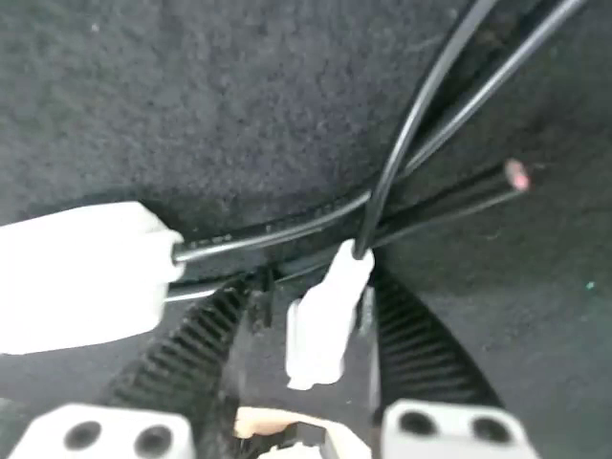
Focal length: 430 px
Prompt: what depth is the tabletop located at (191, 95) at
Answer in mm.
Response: Approximately 86 mm

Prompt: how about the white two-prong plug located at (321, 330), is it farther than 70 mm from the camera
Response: Yes

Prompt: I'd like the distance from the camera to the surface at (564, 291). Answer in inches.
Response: Approximately 4.4 in

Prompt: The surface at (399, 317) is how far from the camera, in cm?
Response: Approximately 10.3 cm

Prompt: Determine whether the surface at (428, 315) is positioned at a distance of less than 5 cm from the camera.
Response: No

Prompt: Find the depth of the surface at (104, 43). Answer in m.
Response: Approximately 0.081 m

